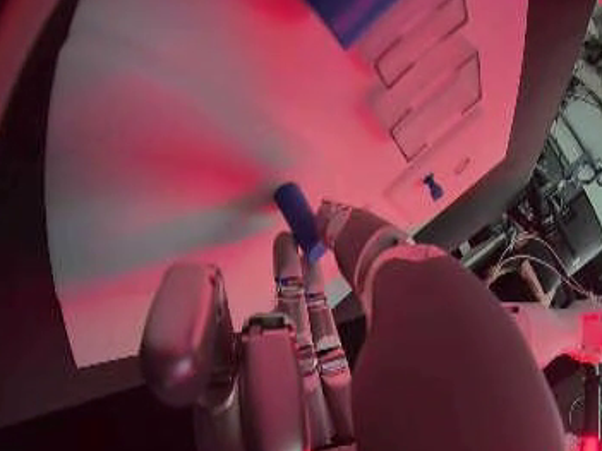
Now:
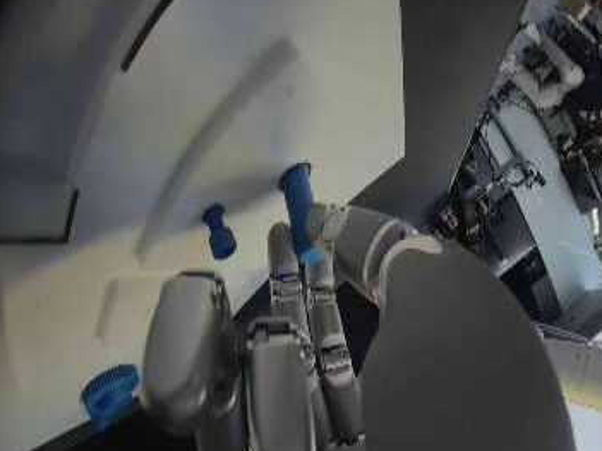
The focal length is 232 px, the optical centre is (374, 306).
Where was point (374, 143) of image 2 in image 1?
[493, 150]
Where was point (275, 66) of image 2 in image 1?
[473, 115]
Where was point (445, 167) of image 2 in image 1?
[527, 165]
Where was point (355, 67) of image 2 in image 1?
[496, 114]
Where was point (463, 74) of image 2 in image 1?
[541, 106]
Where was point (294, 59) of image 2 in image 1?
[479, 112]
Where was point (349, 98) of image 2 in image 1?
[490, 128]
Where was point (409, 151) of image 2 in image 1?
[507, 155]
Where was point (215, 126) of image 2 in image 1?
[449, 135]
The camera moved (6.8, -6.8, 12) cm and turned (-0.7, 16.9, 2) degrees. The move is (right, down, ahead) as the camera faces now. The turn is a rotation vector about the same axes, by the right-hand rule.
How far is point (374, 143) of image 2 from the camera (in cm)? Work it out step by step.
In image 1: (493, 150)
Lens distortion: too large to triangulate
Depth ≈ 16.1 cm
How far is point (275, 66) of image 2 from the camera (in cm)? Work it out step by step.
In image 1: (473, 115)
Lens distortion: too large to triangulate
Depth ≈ 6.4 cm
